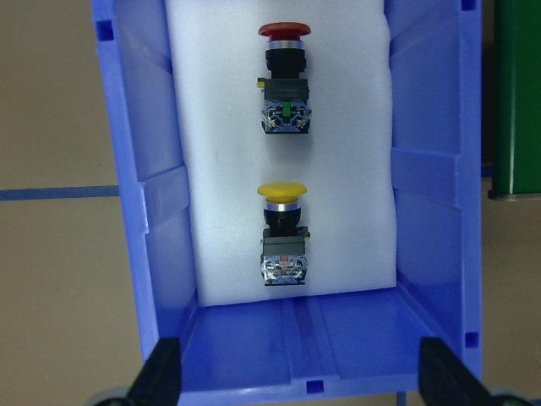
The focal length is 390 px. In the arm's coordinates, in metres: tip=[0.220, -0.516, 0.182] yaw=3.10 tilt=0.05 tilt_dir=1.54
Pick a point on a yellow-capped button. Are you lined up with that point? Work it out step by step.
Yellow-capped button: pixel (279, 192)
Going straight down, the gripper lands at: (289, 252)
Offset right in the image ≈ -0.007 m
Offset up in the image ≈ 0.046 m
Image right, in the arm's axes = (cos(yaw), sin(yaw)) = (cos(3.10), sin(3.10)) = (-0.999, 0.042)
Image up, in the arm's axes = (-sin(yaw), cos(yaw)) = (-0.042, -0.999)
Move = offset right · image right + offset up · image up = -0.007 · (-0.999, 0.042) + 0.046 · (-0.042, -0.999) = (0.005, -0.046) m
Goal = tip + move = (0.220, -0.516) + (0.005, -0.046) = (0.225, -0.562) m
Length of the move = √(0.005² + (-0.046)²) = 0.046 m
Lined up (within 0.02 m)? 0.046 ≥ 0.02, so no
